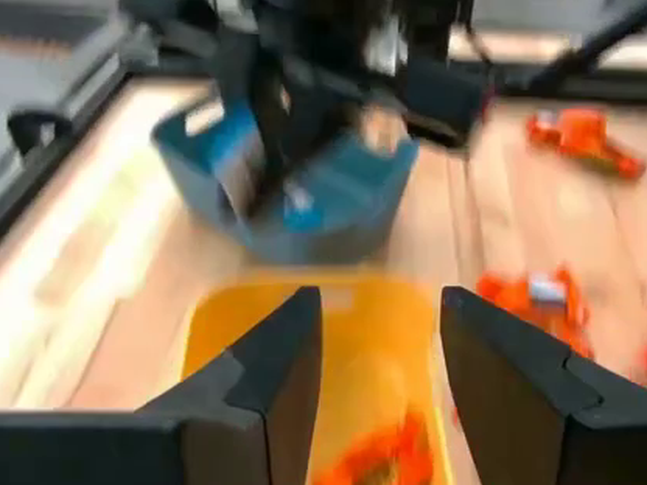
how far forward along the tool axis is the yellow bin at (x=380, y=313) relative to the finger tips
184 mm

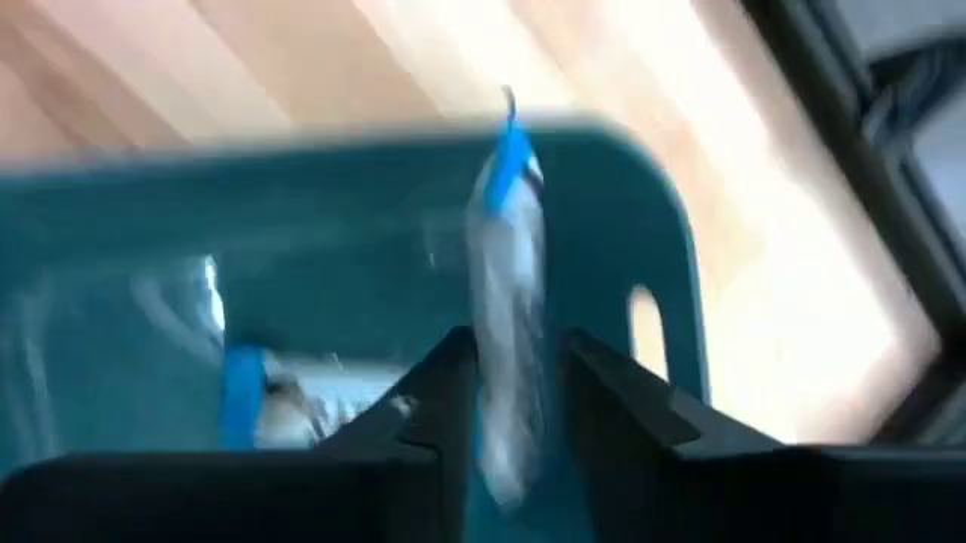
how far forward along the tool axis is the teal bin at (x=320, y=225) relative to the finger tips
66 mm

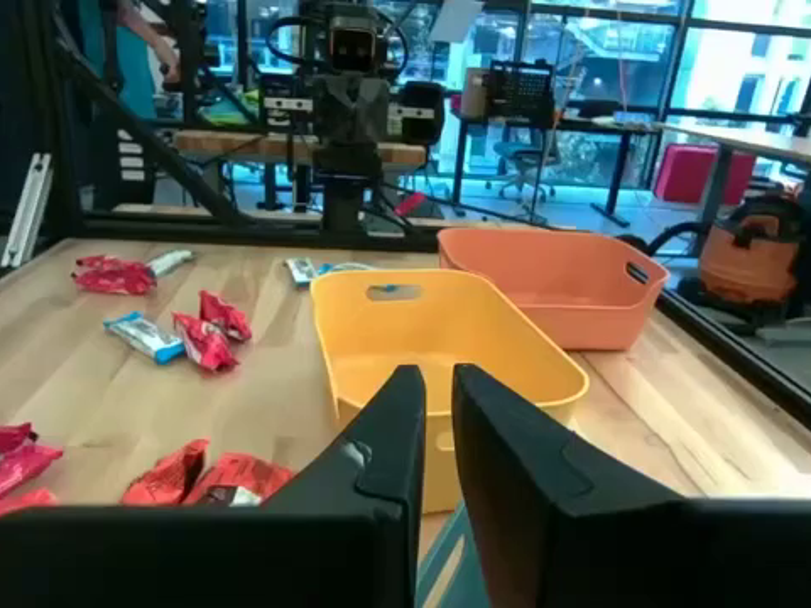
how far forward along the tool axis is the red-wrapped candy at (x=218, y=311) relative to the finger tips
359 mm

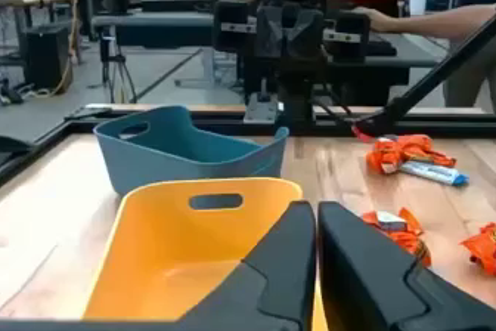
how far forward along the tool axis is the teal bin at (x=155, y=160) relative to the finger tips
348 mm

